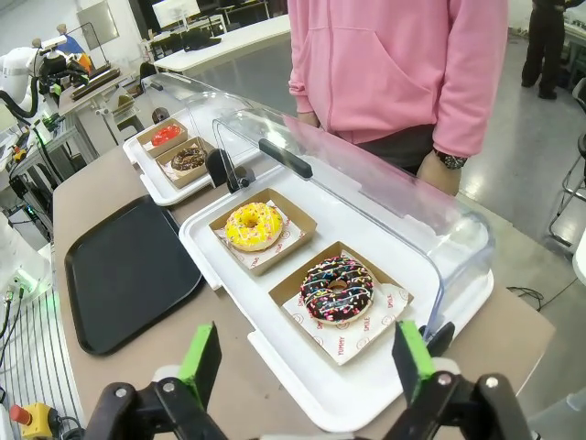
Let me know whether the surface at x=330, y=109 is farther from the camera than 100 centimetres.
No.
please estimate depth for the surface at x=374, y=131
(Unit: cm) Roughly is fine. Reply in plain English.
The surface at x=374, y=131 sits 61 centimetres from the camera.
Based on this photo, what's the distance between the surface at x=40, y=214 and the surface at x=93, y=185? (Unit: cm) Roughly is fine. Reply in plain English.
Straight-line distance, the surface at x=40, y=214 to the surface at x=93, y=185: 151 centimetres.
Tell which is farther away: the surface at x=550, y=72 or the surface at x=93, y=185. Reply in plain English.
Between the surface at x=550, y=72 and the surface at x=93, y=185, the one lying at greater depth is the surface at x=550, y=72.
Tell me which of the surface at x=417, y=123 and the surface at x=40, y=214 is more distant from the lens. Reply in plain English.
Between the surface at x=417, y=123 and the surface at x=40, y=214, the more distant from the lens is the surface at x=40, y=214.
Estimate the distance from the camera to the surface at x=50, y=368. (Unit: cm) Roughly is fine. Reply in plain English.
In this image, the depth of the surface at x=50, y=368 is roughly 58 centimetres.
